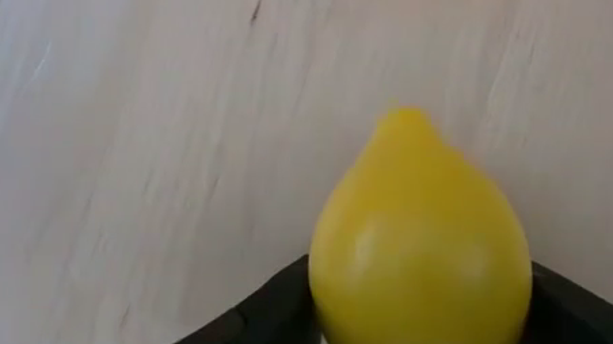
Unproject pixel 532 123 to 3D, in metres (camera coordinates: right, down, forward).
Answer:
(0.058, -0.013, 0.107)

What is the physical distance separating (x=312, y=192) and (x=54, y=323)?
0.078 meters

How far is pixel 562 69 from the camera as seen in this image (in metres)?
0.108

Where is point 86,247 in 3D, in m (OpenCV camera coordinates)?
(-0.059, 0.021, 0.125)

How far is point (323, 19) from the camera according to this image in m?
0.121

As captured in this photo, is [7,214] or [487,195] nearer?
[487,195]

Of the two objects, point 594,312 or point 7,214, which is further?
point 7,214

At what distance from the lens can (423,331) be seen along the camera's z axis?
6.7 centimetres

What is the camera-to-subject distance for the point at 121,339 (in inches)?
4.73

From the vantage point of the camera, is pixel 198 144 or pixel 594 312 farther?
pixel 198 144

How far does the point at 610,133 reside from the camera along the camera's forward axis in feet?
0.339

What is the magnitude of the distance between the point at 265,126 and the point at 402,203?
5.7 cm

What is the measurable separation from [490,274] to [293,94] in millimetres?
72

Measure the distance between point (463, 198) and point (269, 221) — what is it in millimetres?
57

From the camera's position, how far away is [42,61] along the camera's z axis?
0.442 feet

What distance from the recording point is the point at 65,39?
0.440ft

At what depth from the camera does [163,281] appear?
0.120 meters

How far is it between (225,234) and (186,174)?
2.0cm

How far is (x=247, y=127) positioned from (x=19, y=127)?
65mm

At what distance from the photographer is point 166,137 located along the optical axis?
4.92 inches

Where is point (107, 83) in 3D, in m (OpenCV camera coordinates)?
(-0.054, -0.024, 0.130)
